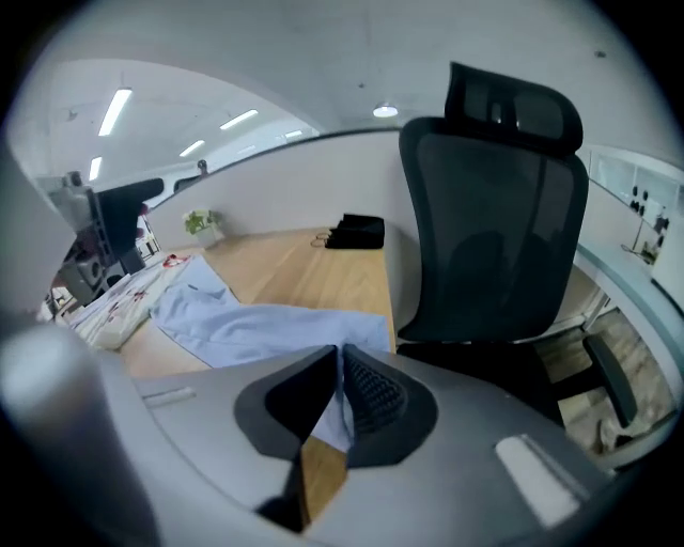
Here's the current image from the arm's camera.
point (324, 152) camera distance: 37 centimeters
point-to-point distance point (224, 340)–point (250, 238): 40 centimeters
3D distance between point (309, 211) and point (324, 152): 17 centimeters
depth reading for point (437, 146): 25 centimeters
depth to point (309, 211): 47 centimeters
more remote of point (250, 238) and point (374, 313): point (250, 238)
point (344, 161) depth estimate: 38 centimeters
